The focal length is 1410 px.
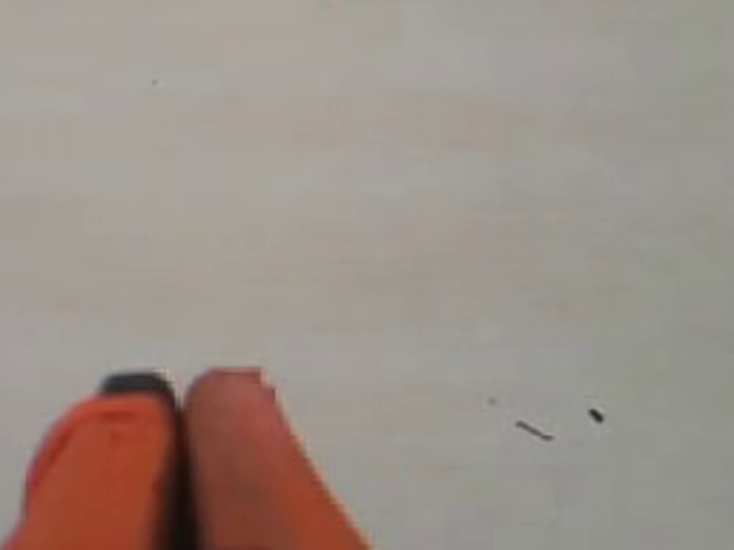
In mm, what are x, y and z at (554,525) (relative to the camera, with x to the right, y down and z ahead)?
(42, 56, 344)

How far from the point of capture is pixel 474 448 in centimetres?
35.8

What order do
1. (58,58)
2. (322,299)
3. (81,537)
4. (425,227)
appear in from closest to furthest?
(81,537) → (322,299) → (425,227) → (58,58)

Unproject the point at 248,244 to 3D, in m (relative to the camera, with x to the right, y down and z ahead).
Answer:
(-0.033, -0.008, 0.401)

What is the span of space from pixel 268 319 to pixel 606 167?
13.1 cm

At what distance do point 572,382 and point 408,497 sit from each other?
6.1 cm

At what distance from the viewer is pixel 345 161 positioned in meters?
0.436

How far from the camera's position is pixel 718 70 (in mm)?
502

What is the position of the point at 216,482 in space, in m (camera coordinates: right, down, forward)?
(-0.010, 0.014, 0.098)

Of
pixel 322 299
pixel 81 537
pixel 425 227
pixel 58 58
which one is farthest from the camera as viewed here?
pixel 58 58

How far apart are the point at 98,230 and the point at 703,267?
0.171 metres

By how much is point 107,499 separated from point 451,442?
268 millimetres

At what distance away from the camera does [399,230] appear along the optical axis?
41.4cm

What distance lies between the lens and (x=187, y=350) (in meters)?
0.367

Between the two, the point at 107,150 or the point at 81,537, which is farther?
the point at 107,150

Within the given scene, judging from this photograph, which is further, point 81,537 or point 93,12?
point 93,12

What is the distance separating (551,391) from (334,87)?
138mm

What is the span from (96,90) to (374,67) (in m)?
0.095

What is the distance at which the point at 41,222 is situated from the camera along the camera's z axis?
1.298ft

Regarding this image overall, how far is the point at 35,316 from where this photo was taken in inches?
14.49

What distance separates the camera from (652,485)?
358mm

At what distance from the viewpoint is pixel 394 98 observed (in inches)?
18.28
